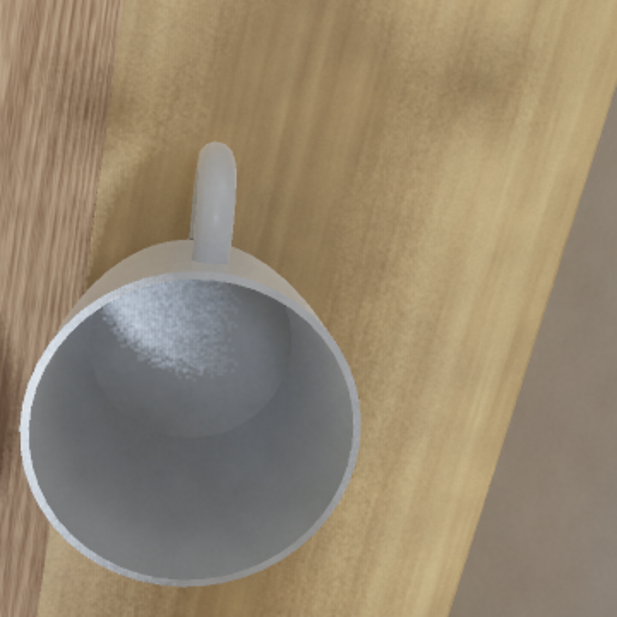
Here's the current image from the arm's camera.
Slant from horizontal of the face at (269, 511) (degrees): 89
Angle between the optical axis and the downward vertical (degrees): 16
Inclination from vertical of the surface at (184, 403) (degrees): 90
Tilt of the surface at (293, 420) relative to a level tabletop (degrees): 85
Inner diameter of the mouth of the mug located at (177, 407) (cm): 8
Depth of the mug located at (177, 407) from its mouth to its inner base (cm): 8
